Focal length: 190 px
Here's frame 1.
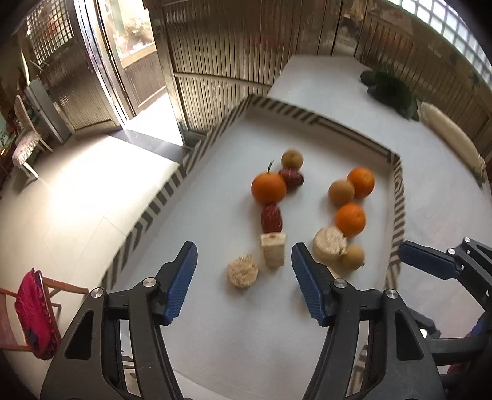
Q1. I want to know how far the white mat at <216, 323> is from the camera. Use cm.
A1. 13

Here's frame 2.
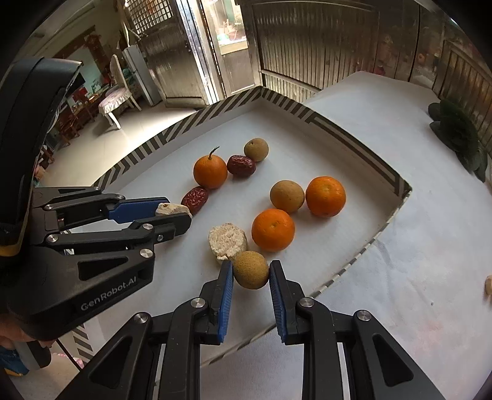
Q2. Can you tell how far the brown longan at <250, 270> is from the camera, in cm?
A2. 11

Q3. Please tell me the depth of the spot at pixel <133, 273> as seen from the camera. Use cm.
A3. 7

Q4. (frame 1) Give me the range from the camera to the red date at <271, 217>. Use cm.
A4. 16

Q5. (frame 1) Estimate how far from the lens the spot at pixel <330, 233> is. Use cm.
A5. 16

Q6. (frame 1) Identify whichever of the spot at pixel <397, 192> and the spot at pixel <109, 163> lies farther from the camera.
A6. spot at pixel <109, 163>

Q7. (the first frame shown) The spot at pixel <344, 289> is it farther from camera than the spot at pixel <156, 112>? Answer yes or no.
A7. No.

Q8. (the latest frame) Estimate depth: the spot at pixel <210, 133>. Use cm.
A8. 23

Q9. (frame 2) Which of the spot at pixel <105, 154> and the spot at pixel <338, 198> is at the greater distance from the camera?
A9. spot at pixel <105, 154>

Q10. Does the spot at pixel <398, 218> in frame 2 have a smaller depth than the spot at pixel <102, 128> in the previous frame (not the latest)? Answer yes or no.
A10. Yes.

